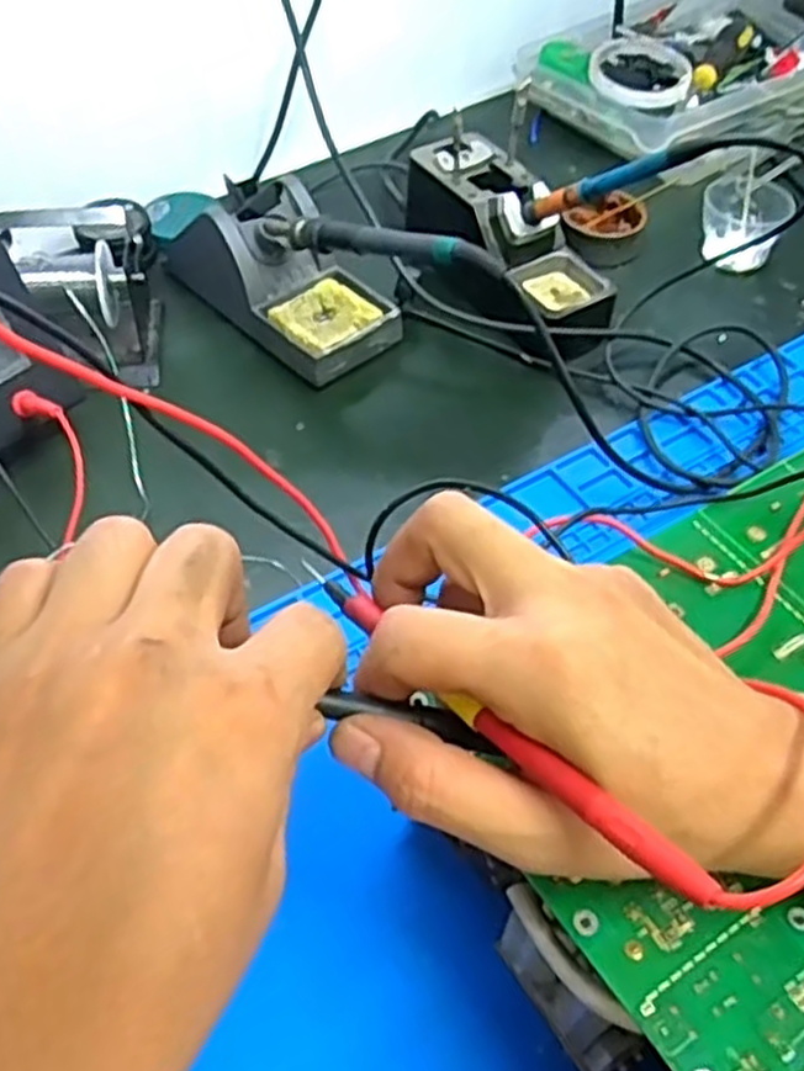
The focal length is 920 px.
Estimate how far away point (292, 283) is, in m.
0.590
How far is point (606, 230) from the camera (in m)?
0.688
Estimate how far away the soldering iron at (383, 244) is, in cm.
53.9
